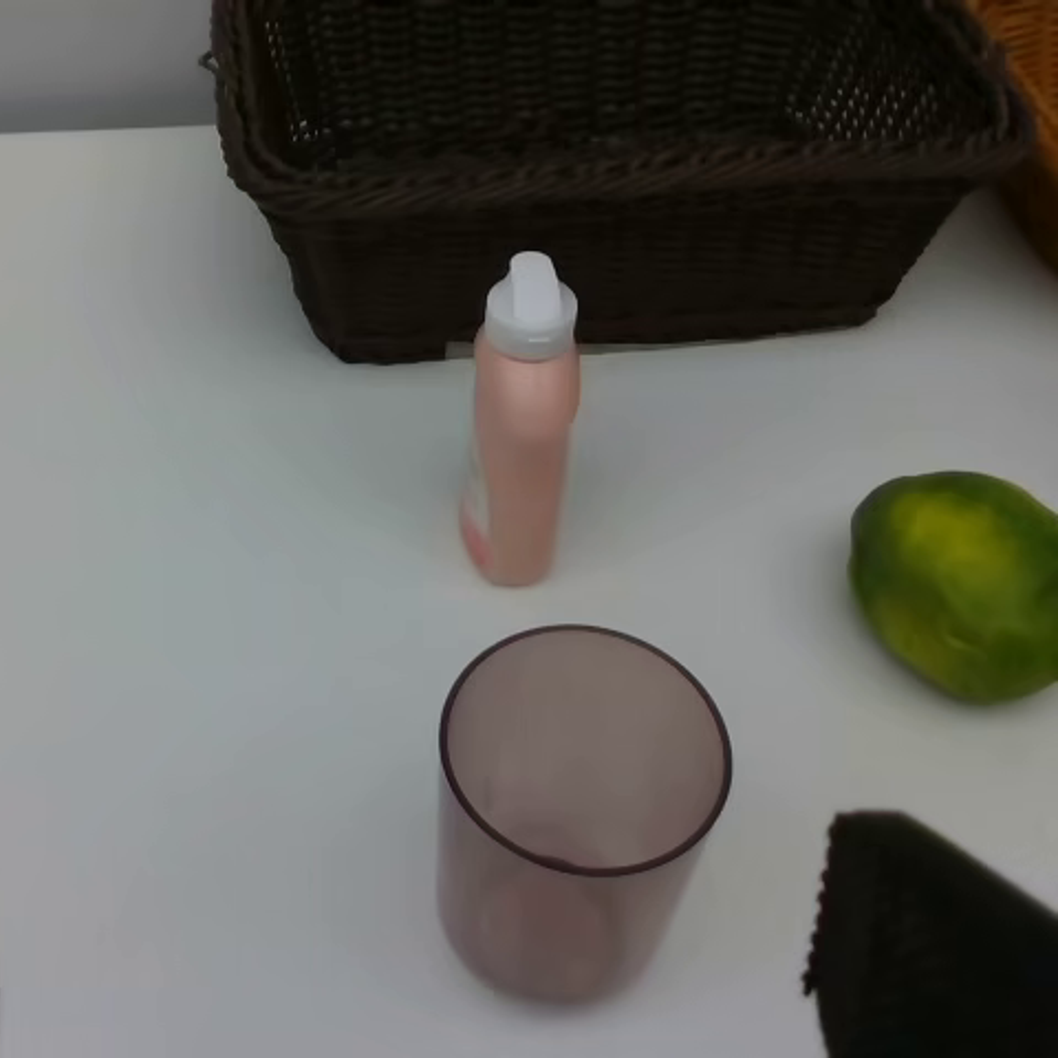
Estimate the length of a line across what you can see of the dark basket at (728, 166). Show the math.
Physical size ≈ 26.4 cm
Opposite edges: (236, 180), (981, 180)
Size in pixels = 981 − 236 = 745 px
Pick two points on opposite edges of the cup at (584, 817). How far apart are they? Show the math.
Physical size ≈ 10.2 cm
Opposite edges: (581, 1000), (588, 629)
Size in pixels = √((588 − 581)² + (1000 − 629)²) = 371 px
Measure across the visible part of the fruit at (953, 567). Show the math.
Physical size ≈ 7.1 cm
Opposite edges: (953, 472), (953, 693)
Size in pixels = 693 − 472 = 221 px
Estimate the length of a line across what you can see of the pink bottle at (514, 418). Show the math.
Physical size ≈ 3.1 cm
Opposite edges: (475, 415), (572, 424)
Size in pixels = √((572 − 475)² + (424 − 415)²) = 97 px
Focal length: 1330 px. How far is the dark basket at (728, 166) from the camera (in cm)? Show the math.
Depth = focal length × physical size / size in pixels = 1330 × 26.4 / 745 = 47.1 cm
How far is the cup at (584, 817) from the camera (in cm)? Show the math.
Depth = focal length × physical size / size in pixels = 1330 × 10.2 / 371 = 36.6 cm
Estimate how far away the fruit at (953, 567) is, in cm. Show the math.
Depth = focal length × physical size / size in pixels = 1330 × 7.1 / 221 = 42.7 cm
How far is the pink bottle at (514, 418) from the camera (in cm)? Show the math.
Depth = focal length × physical size / size in pixels = 1330 × 3.1 / 97 = 42.5 cm
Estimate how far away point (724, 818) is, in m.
0.414
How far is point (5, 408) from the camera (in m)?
0.527
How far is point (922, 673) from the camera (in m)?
0.430
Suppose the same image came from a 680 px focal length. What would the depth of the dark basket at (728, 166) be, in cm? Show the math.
Depth = focal length × physical size / size in pixels = 680 × 26.4 / 745 = 24.1 cm
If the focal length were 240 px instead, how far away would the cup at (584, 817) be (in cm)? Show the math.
Depth = focal length × physical size / size in pixels = 240 × 10.2 / 371 = 6.6 cm
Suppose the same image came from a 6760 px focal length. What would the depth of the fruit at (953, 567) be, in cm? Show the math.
Depth = focal length × physical size / size in pixels = 6760 × 7.1 / 221 = 217.2 cm
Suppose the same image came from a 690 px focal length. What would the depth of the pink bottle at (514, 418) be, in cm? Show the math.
Depth = focal length × physical size / size in pixels = 690 × 3.1 / 97 = 22.1 cm
